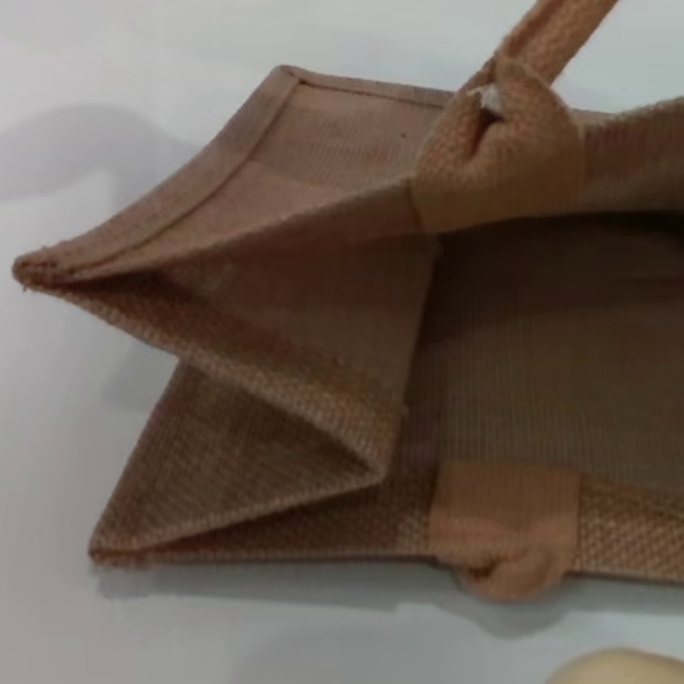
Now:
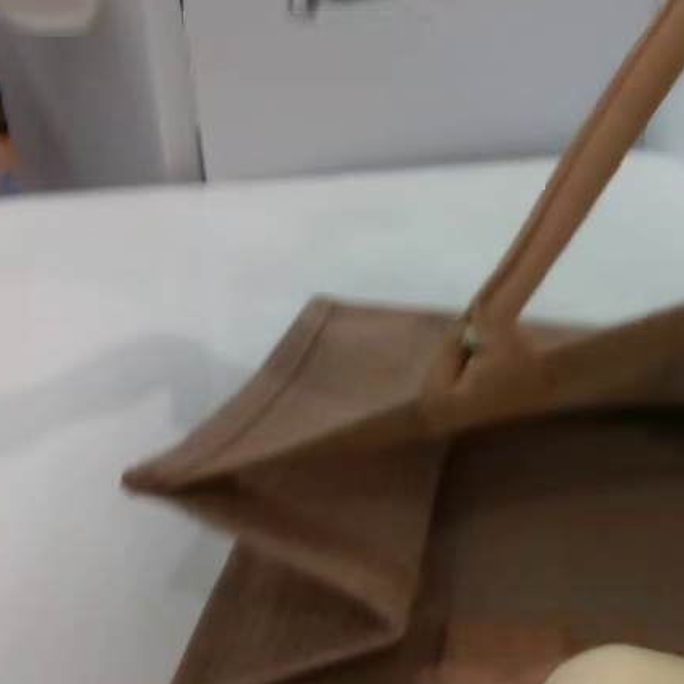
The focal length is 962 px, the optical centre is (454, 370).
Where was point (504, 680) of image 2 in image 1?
[507, 532]
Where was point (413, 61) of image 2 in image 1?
out of view
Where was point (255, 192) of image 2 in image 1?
out of view
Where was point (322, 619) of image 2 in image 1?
[286, 453]
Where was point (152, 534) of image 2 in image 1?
[81, 342]
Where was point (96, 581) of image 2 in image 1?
[11, 395]
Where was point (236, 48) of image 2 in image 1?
out of view
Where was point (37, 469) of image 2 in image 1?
out of view
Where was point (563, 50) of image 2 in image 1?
out of view
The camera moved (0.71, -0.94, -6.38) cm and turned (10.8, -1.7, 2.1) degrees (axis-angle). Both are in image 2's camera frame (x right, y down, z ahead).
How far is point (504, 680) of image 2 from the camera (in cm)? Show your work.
Same point in image 1: (507, 532)
Lens distortion: small
Corrected for the turn = (507, 532) rotated by (-10.8, 1.7, -2.1) degrees = (549, 725)
Shift in x = 549 - 504 = 45 px
Pixels from centre = 549 - 454 = 95 px
Depth = (focal length * move right - pixels from centre * move ahead) / shift = (962 * 0.71 - 95 * (-6.38)) / 45 = (683.02 - (-606.1)) / 45 = 1289.12 / 45 = 28.6 cm
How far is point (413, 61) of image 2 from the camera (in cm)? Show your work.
Same point in image 1: out of view, so can't triangulate
Estimated depth ≈ 79.8 cm
